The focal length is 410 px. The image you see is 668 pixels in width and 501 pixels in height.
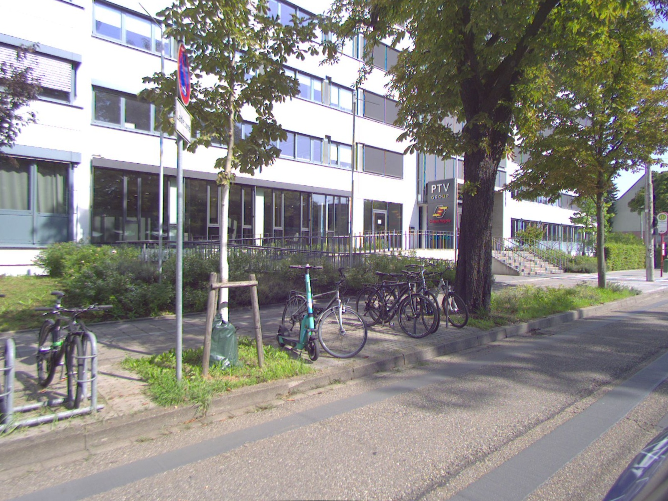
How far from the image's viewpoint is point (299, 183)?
807 inches

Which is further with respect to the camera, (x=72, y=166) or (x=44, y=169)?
(x=72, y=166)

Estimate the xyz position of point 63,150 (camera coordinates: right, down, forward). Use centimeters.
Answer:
(-838, -298, 1253)

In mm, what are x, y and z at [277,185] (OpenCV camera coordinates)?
(-2721, -2960, 19608)

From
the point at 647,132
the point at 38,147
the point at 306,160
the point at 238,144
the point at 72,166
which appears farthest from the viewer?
the point at 306,160

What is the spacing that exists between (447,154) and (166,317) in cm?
658

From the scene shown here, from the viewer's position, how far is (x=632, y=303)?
1295cm

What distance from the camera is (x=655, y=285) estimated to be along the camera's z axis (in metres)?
17.3

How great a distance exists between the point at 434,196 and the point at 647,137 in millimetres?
13703

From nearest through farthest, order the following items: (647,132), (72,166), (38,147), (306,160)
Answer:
1. (38,147)
2. (647,132)
3. (72,166)
4. (306,160)

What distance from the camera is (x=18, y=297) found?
7.98 meters

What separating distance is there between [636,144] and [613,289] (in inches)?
190

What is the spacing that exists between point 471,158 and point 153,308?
732cm

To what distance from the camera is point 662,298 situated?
45.9 ft

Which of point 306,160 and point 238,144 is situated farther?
point 306,160

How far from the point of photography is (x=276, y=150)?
225 inches

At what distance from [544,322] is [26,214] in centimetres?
1424

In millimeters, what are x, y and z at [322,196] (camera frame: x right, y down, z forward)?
(-635, -2777, 22062)

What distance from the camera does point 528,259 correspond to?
84.2 feet

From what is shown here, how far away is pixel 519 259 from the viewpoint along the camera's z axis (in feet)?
81.2

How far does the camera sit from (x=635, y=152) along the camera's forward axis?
14.6 m

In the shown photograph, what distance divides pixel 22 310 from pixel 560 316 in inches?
439

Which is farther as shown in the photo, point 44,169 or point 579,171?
point 579,171
